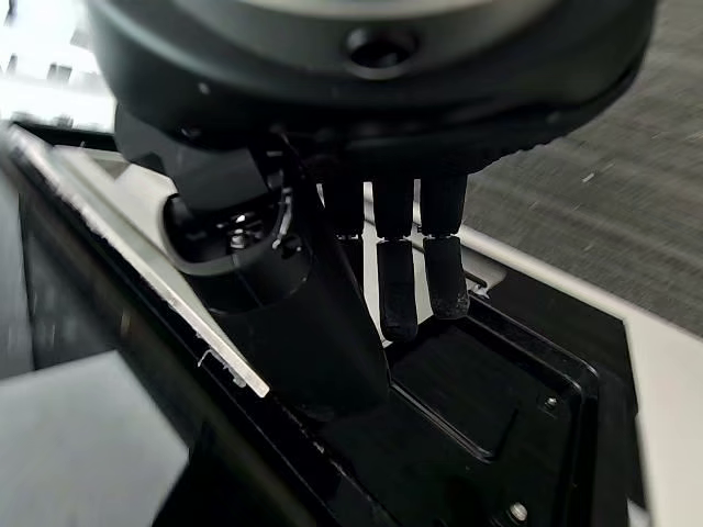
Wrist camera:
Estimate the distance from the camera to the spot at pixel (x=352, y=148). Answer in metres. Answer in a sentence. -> From the viewpoint of this photo, the spot at pixel (x=352, y=148) is 0.060 m away.
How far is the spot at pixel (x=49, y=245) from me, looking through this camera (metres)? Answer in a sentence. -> From the viewpoint of this photo, the spot at pixel (x=49, y=245) is 0.174 m away.
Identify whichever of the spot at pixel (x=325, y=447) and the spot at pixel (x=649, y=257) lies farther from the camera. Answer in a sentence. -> Between the spot at pixel (x=325, y=447) and the spot at pixel (x=649, y=257), the greater distance from the camera belongs to the spot at pixel (x=649, y=257).
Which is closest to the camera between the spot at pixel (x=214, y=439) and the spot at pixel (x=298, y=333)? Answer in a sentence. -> Comparing the spot at pixel (x=214, y=439) with the spot at pixel (x=298, y=333), the nearer to the camera is the spot at pixel (x=298, y=333).
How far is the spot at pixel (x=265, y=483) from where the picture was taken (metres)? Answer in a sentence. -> The camera sees the spot at pixel (x=265, y=483) at a depth of 0.112 m.
